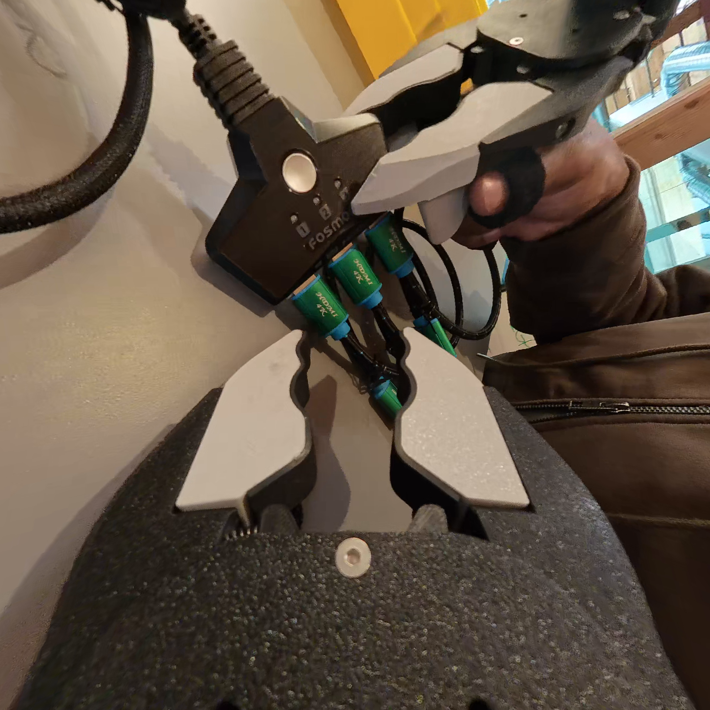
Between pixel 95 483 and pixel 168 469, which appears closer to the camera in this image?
pixel 168 469

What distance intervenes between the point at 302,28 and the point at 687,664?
18.40 inches

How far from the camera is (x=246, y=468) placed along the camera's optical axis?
0.224 feet

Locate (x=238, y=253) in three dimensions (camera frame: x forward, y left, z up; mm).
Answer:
(126, 49, 43)

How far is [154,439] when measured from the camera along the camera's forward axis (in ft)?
0.337

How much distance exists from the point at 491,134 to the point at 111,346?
0.163 meters

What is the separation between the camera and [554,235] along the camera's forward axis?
21.7cm

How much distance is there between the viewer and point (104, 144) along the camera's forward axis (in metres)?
0.093

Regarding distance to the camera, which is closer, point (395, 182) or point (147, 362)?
point (147, 362)

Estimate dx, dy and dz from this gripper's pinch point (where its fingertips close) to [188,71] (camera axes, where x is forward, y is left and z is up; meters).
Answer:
(0.006, 0.083, 0.133)

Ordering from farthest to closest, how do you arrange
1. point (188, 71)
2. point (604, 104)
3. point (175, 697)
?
point (604, 104), point (188, 71), point (175, 697)

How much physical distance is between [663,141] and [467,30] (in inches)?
67.15

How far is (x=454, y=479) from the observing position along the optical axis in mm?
66

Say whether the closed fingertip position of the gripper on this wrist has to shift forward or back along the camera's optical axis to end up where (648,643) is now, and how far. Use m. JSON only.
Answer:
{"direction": "back", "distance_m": 0.100}

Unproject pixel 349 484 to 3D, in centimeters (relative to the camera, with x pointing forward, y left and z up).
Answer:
(16.0, 0.3, -7.0)

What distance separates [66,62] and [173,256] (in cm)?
7.7

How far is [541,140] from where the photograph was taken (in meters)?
0.124

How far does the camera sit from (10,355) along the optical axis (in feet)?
0.274

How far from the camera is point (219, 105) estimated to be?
0.109 metres

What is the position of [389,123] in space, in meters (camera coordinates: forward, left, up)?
(0.154, -0.018, 0.120)

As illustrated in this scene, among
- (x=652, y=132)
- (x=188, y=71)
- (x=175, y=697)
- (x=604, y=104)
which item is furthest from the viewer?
(x=604, y=104)

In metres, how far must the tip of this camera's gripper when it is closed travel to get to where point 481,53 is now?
0.150

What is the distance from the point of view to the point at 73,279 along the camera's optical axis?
9.7 cm

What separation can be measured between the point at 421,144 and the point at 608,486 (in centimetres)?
22.8

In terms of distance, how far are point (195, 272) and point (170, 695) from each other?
12.8cm

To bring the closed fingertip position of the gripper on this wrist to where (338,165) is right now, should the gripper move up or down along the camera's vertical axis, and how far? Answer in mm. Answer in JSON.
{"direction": "up", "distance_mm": 73}

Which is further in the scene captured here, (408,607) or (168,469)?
(168,469)
